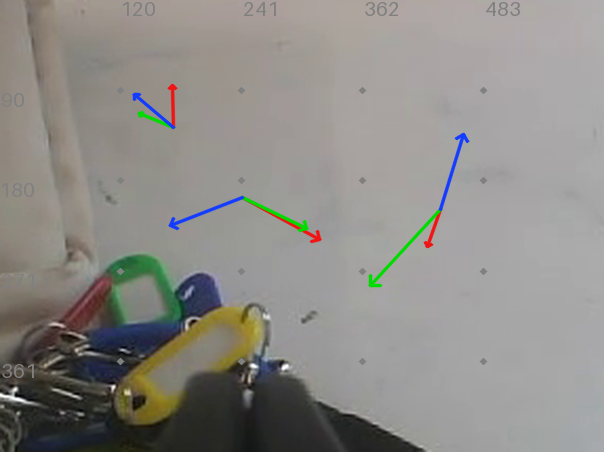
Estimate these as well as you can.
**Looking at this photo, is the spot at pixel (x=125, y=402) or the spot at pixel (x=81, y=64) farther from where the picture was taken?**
The spot at pixel (x=81, y=64).

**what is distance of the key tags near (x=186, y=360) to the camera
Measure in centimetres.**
Around 27.8 cm.

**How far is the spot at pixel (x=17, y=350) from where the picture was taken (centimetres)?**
Around 32.5 cm.

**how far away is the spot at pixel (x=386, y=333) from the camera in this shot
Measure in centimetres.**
Around 35.4 cm.

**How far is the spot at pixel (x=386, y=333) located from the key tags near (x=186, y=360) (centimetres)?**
Around 9.7 cm.

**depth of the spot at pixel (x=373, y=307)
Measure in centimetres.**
Around 36.4 cm.

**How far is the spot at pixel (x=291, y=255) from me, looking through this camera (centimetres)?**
Around 38.5 cm.

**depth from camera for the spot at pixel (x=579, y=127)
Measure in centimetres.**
Around 45.1 cm.

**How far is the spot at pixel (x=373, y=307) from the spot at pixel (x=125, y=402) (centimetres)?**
Around 11.1 cm.

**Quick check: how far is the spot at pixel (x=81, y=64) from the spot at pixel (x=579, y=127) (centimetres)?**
Around 23.1 cm.

